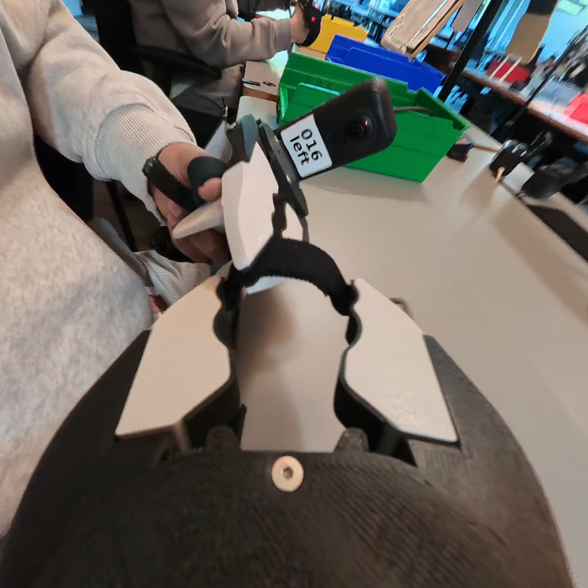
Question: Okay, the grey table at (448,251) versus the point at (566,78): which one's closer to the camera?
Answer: the grey table at (448,251)

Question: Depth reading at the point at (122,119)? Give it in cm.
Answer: about 22.4 cm

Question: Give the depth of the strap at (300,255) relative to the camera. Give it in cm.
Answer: about 11.3 cm

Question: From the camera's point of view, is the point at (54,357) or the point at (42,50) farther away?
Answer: the point at (42,50)

